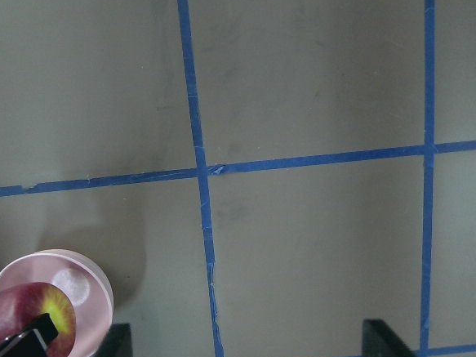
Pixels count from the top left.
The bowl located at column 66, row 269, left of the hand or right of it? left
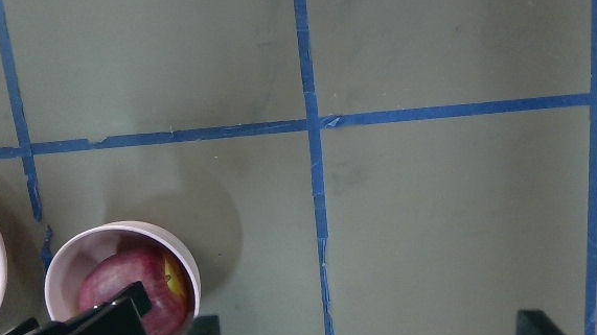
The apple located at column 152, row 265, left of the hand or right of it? left
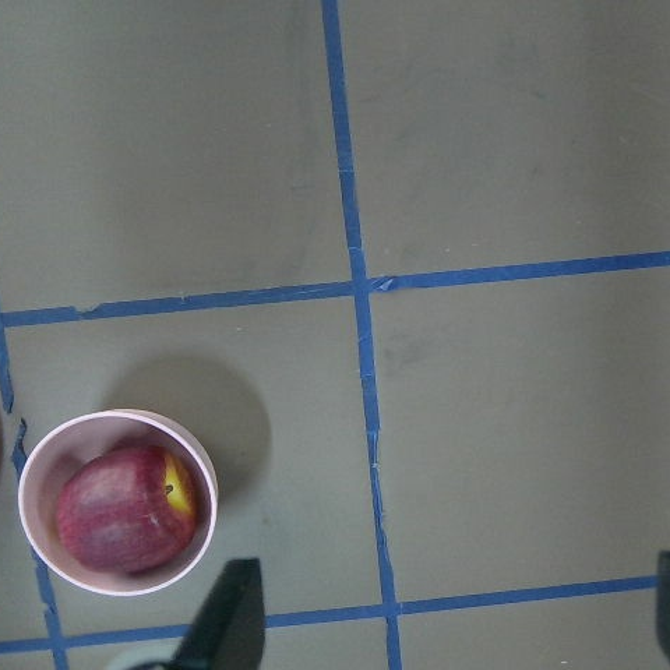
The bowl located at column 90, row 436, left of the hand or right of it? left
